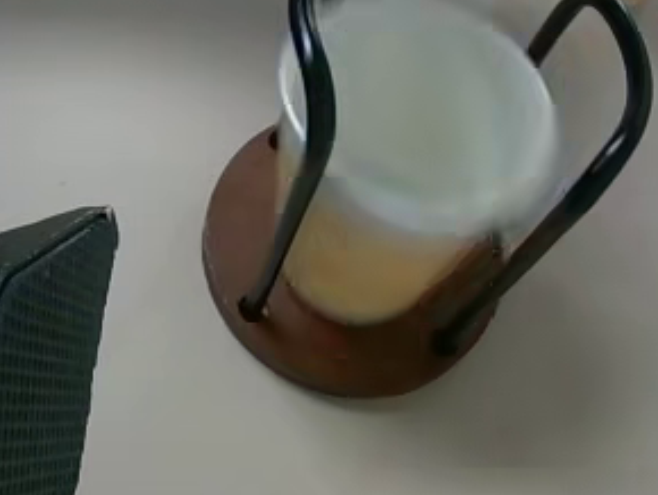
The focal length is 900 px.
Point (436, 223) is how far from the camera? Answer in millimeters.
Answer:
227 millimeters
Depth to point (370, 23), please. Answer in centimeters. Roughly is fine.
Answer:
25 centimeters
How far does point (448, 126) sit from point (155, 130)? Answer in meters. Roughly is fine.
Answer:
0.12 meters
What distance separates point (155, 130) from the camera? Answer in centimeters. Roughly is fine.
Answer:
32 centimeters
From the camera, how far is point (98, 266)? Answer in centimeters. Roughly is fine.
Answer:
10 centimeters
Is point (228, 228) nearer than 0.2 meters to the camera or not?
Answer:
no
